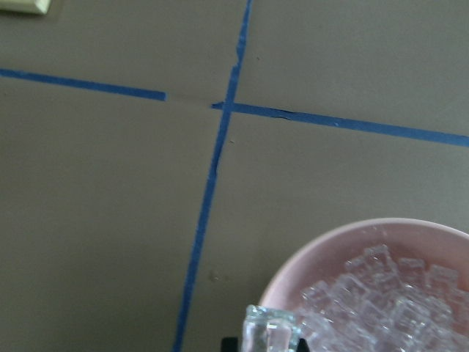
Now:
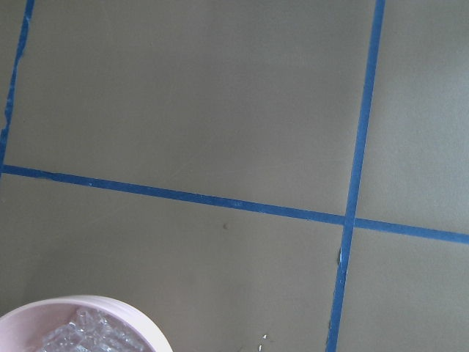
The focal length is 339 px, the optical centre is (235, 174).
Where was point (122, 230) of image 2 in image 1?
[377, 177]
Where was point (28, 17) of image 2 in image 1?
out of view
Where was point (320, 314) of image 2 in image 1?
out of view
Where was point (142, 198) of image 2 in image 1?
[400, 141]
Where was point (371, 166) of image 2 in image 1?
out of view
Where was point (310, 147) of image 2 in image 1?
out of view
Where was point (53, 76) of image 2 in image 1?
[292, 13]
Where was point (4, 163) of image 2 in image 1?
[234, 101]
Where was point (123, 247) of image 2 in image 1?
[378, 196]
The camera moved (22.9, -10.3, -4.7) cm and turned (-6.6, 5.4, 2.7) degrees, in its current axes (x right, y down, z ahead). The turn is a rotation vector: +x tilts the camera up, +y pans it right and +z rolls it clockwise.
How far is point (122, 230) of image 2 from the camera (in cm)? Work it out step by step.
Match in image 1: (377, 177)
Lens distortion: small
Corrected for the turn = (377, 177) rotated by (6.6, -5.4, -2.7) degrees = (341, 133)
Parallax in x = 341 − 122 = 219 px
Pixels from centre = 341 − 235 = 106 px
Depth = (focal length × move right − pixels from centre × move ahead) ÷ parallax = (339 × 22.9 − 106 × (-4.7)) ÷ 219 = (7763.1 − (-498.2)) ÷ 219 = 8261.3 ÷ 219 = 37.7 cm
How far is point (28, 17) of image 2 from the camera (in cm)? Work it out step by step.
Match in image 1: out of view, so can't triangulate
Depth by eye ≈ 39.9 cm
